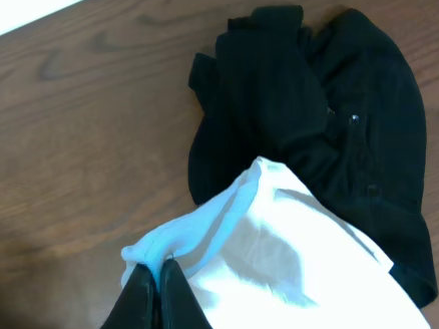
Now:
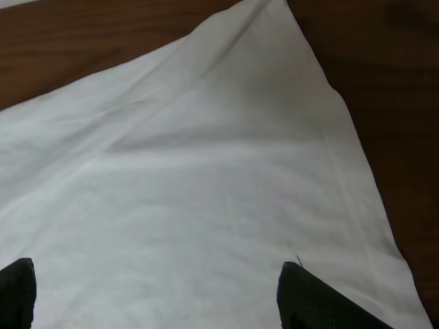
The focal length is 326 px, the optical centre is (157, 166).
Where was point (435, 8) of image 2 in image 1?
[157, 15]
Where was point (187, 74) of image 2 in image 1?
[52, 73]
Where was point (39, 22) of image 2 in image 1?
out of view
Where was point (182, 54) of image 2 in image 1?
[47, 63]
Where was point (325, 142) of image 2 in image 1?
[126, 86]
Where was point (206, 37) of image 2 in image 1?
[58, 52]
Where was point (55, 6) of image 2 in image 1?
out of view
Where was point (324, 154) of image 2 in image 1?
[127, 92]
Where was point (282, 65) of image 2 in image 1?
[98, 56]
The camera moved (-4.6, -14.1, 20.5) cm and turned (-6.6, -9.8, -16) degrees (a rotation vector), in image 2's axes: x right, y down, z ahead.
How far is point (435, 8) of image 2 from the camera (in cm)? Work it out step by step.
Match in image 1: (157, 15)
Lens distortion: small
Corrected for the turn = (157, 15) rotated by (6.6, 9.8, 16) degrees = (266, -23)
Parallax in x = 266 - 435 = -169 px
Pixels from centre = 266 - 157 = 109 px
Depth = (focal length × move right - pixels from centre × move ahead) / parallax = (326 × (-4.6) - 109 × 20.5) / (-169) = (-1499.6 - 2234.5) / (-169) = -3734.1 / (-169) = 22.1 cm
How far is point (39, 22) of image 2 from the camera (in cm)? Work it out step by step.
Match in image 1: out of view, so can't triangulate
Estimated depth ≈ 30.6 cm
